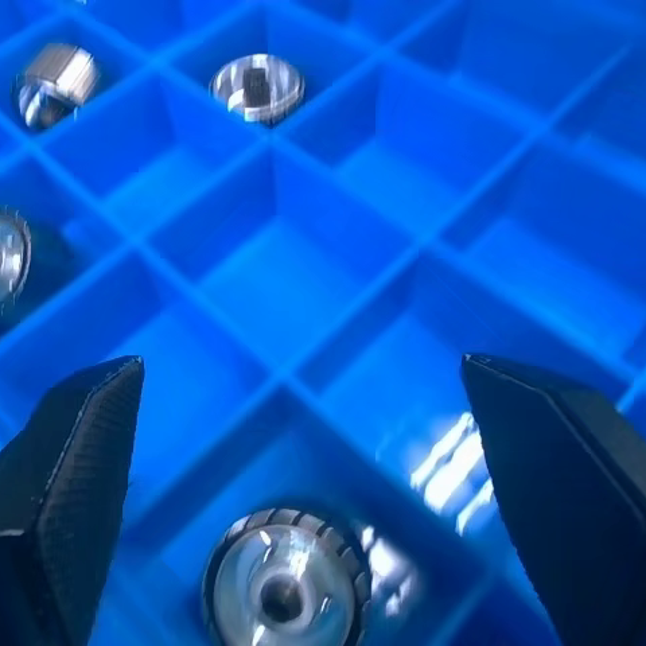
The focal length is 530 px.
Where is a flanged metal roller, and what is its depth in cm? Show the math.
Pixel: (287, 592)
Edges: (205, 577), (370, 577)
Size in pixels = 370 - 205 = 165 px
Actual size ≈ 3.6 cm
Distance = focal length · actual size / size in pixels = 530 · 3.6 / 165 = 11.6 cm
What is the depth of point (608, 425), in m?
0.069
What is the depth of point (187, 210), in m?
0.153
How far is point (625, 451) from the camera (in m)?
0.065
